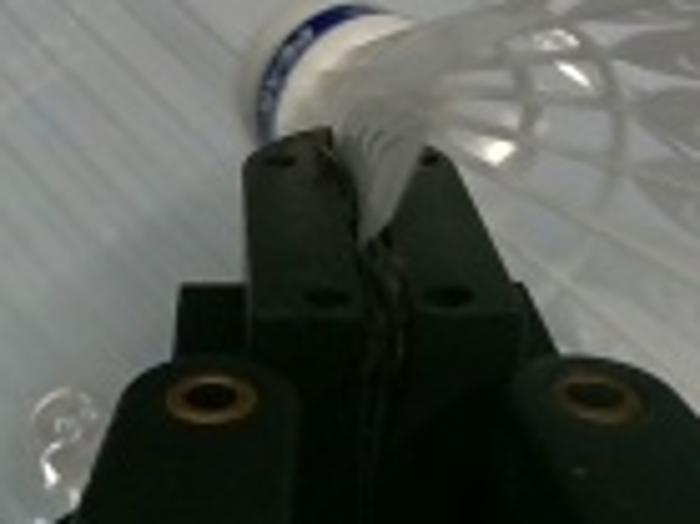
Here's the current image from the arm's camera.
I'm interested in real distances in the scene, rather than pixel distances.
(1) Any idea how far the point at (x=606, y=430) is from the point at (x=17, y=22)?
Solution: The segment joining the point at (x=606, y=430) and the point at (x=17, y=22) has a length of 20.1 cm.
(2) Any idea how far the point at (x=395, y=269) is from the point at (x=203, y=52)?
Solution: The segment joining the point at (x=395, y=269) and the point at (x=203, y=52) has a length of 15.7 cm.
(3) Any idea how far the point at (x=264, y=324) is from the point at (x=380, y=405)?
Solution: The segment joining the point at (x=264, y=324) and the point at (x=380, y=405) has a length of 1.1 cm.
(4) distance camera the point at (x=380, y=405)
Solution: The estimated depth of the point at (x=380, y=405) from the camera is 8.3 cm.
